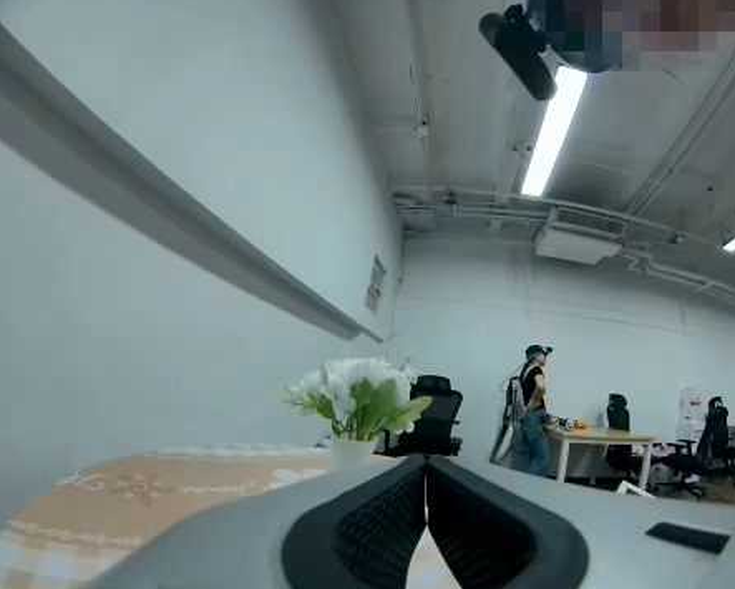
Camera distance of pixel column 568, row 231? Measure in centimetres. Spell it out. two hundred nineteen centimetres
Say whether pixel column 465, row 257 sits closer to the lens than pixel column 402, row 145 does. no
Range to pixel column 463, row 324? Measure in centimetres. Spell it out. two hundred eighty-four centimetres
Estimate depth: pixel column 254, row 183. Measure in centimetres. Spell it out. one hundred seven centimetres
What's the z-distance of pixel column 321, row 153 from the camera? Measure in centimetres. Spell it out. one hundred forty-nine centimetres
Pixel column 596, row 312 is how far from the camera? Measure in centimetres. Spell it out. two hundred thirty-five centimetres
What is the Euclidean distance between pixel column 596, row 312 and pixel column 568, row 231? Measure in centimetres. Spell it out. one hundred nineteen centimetres
